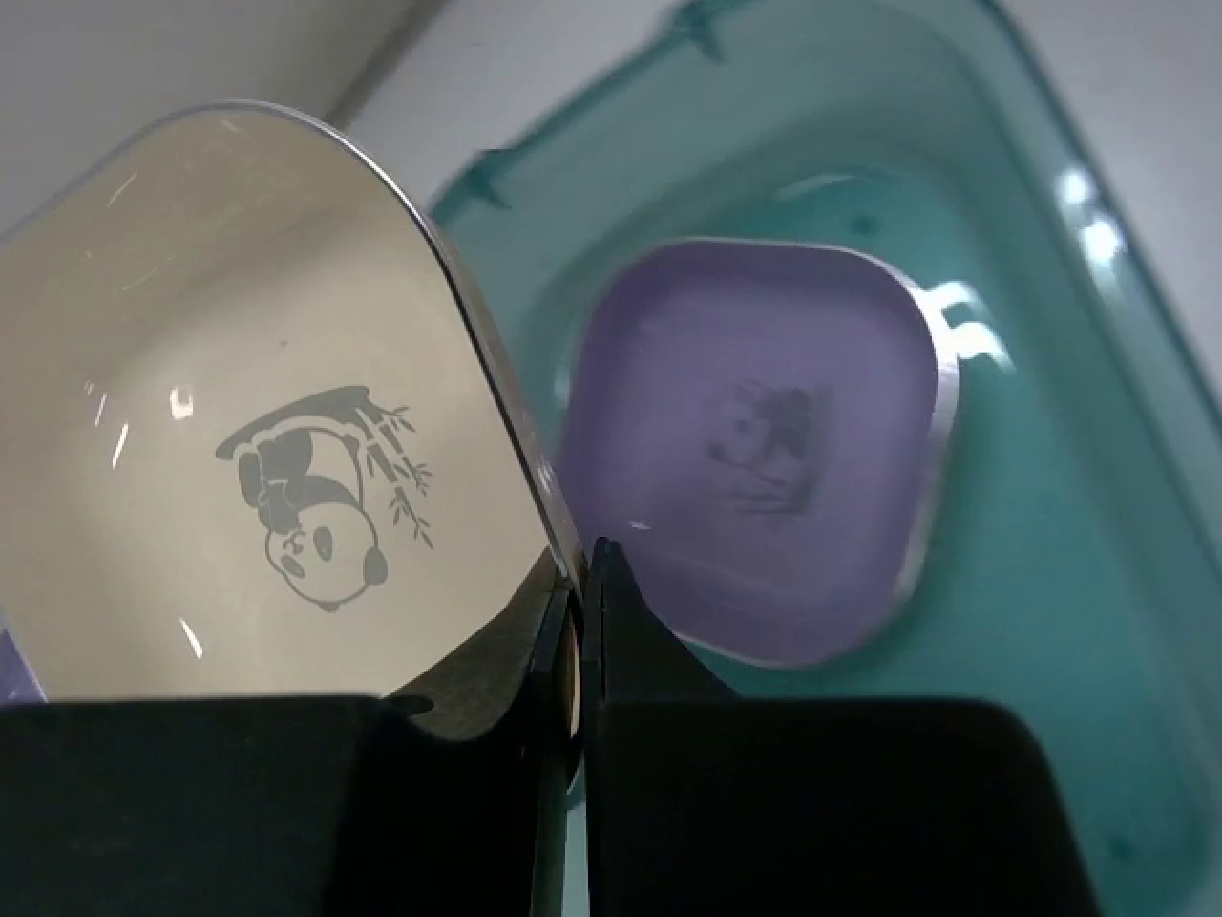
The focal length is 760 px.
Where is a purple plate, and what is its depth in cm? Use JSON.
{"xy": [760, 409], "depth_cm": 28.7}
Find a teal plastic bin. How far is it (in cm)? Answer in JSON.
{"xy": [888, 128], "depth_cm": 28.3}
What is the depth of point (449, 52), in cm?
41.4
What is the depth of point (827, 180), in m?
0.298
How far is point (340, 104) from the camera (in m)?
0.463
